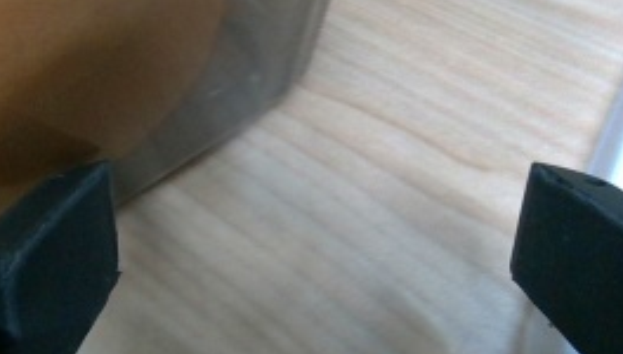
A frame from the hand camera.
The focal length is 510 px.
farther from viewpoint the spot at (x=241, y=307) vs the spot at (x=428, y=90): The spot at (x=428, y=90).
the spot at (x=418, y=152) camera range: 0.146 m.
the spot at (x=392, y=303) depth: 0.122 m.
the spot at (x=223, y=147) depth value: 0.138 m.
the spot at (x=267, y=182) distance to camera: 0.134 m.
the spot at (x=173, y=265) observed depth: 0.120 m.
